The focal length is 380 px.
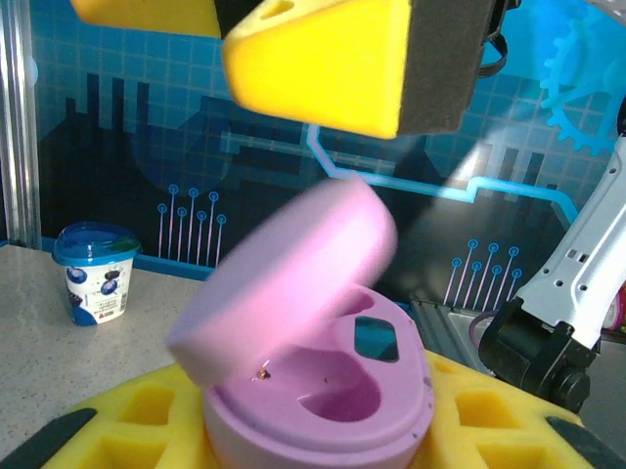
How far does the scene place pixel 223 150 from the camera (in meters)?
0.651

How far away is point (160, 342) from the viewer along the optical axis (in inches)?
18.44

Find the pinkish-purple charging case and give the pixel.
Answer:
(323, 410)

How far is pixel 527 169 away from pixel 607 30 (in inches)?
8.75

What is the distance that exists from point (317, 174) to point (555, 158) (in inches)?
15.42

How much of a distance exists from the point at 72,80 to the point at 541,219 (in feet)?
2.715

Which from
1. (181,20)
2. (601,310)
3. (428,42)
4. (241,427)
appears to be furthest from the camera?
(601,310)

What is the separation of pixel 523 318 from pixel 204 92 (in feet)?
1.832

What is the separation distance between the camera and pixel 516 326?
35.2 cm

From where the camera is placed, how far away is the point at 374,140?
62.7cm

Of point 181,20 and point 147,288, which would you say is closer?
point 181,20

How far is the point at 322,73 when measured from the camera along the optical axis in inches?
3.08

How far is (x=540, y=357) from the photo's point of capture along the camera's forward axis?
0.326 metres

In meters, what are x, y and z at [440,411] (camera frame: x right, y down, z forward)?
(0.021, 0.029, 0.062)

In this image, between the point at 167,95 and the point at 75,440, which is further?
the point at 167,95

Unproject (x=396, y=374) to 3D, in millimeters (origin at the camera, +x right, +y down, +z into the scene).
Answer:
(14, 23, 62)

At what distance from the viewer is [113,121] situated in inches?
25.51

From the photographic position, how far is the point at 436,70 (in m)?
0.086
